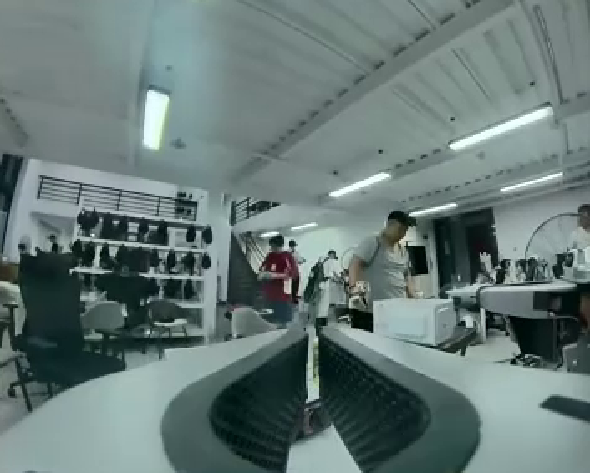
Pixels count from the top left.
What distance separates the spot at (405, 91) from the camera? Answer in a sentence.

The camera sees the spot at (405, 91) at a depth of 2.21 meters.

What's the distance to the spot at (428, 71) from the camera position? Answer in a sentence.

Relative to the camera, the spot at (428, 71) sits at a depth of 1.90 meters.

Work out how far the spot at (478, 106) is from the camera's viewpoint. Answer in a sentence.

From where the picture was taken, the spot at (478, 106) is about 2.28 meters away.

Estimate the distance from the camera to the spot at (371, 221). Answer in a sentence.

In camera coordinates, the spot at (371, 221) has a depth of 4.98 meters.

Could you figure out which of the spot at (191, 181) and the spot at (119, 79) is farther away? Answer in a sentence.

In this photo, of the spot at (191, 181) and the spot at (119, 79), the more distant one is the spot at (191, 181).

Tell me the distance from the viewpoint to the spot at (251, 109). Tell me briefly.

The spot at (251, 109) sits 2.63 meters from the camera.

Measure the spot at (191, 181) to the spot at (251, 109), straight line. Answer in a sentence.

distance from the spot at (191, 181) to the spot at (251, 109) is roughly 2.31 meters

